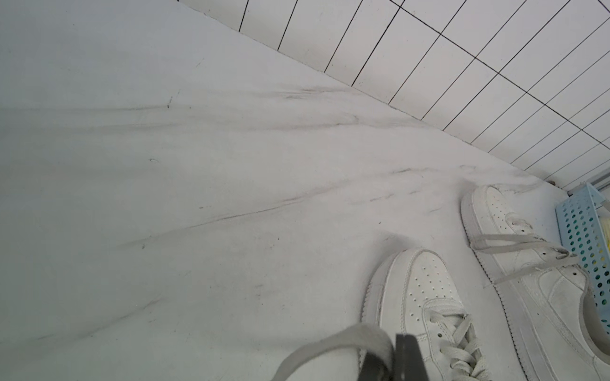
<question>Which is farther out, the surface at (587, 99) or the surface at (604, 344)?</question>
<answer>the surface at (587, 99)</answer>
<question>For this photo, is the surface at (548, 161) or the surface at (228, 167) closer to the camera?</question>
<answer>the surface at (228, 167)</answer>
<question>What is the Euclidean distance between the surface at (199, 221) and the surface at (41, 192)? A rough figure will do. Write numbers in words.</question>
<answer>one hundred three millimetres</answer>
<question>Which is the far one, the surface at (208, 29) or the surface at (41, 192)?</question>
<answer>the surface at (208, 29)</answer>
<question>distance camera the surface at (199, 221)
A rough figure will do. Write numbers in words.</question>
<answer>three hundred five millimetres</answer>
